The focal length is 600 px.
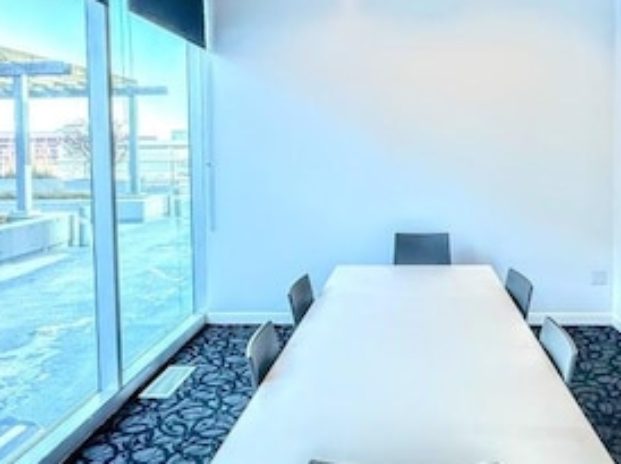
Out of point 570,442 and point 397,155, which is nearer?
point 570,442

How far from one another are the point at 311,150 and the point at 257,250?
0.89 metres

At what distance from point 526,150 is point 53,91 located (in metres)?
3.19

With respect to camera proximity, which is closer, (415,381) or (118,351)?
(415,381)

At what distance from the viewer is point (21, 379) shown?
3166 millimetres

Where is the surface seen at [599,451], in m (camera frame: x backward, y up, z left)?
(-1.46, -0.53, -0.72)

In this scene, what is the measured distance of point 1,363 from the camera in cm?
303

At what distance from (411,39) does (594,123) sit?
5.06 ft

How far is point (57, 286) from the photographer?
341 centimetres

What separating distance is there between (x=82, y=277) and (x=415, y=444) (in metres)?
2.48

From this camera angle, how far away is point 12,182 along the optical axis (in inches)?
116

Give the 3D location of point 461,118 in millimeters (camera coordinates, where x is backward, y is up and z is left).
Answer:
(-4448, 878, -1177)

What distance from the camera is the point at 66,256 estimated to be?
3416 mm

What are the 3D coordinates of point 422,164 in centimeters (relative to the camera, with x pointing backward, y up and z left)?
(-455, 54, -89)

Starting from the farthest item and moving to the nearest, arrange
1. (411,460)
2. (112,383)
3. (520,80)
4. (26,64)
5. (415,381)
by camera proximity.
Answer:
(520,80) > (112,383) > (26,64) > (415,381) > (411,460)

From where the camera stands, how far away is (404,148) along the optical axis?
14.9 ft

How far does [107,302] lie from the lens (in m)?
3.59

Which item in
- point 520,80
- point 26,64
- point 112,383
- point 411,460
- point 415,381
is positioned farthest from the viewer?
point 520,80

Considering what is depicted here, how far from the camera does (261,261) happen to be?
4.87 m

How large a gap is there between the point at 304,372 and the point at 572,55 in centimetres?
348

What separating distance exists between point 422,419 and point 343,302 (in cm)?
123

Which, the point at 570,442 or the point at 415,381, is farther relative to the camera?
the point at 415,381

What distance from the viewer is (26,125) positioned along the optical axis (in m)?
3.01
